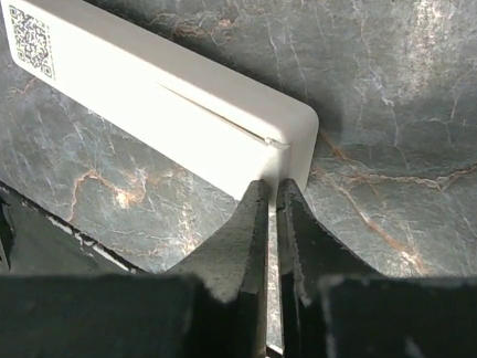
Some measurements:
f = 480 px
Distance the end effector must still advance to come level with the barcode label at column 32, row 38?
Still 0.073 meters.

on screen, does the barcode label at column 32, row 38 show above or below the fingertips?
The barcode label at column 32, row 38 appears above the fingertips in the picture.

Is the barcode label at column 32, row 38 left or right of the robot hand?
I'm going with left.

